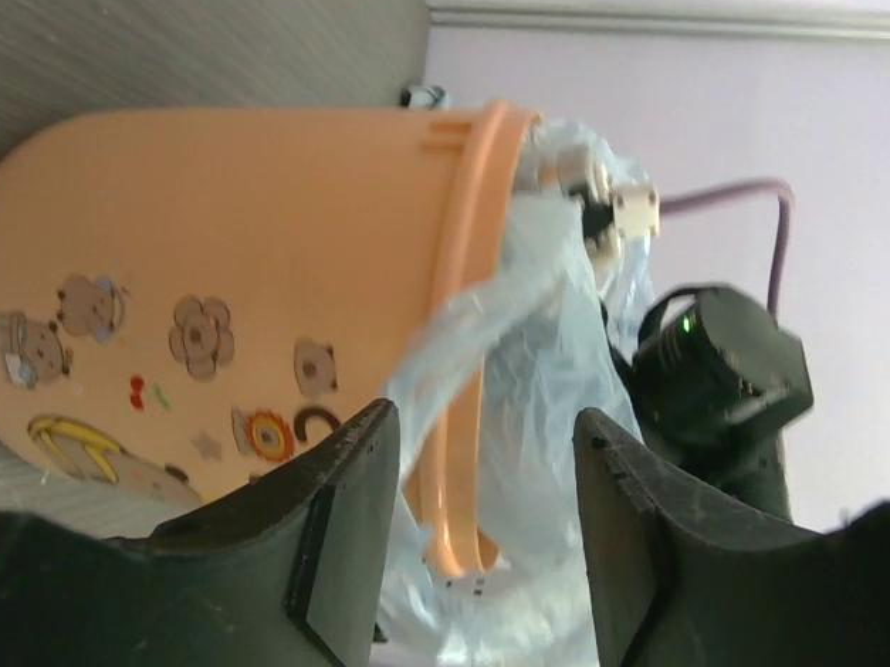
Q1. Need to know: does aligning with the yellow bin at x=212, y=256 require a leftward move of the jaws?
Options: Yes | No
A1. Yes

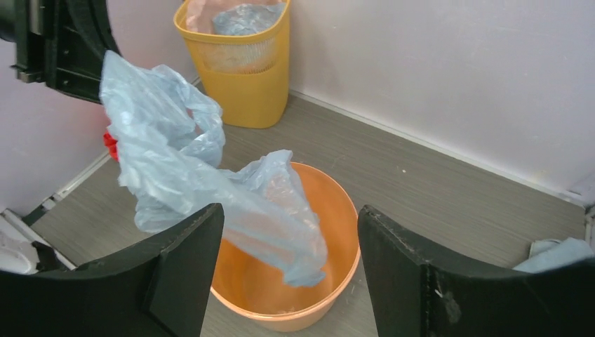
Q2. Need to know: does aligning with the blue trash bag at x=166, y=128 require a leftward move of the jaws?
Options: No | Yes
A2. Yes

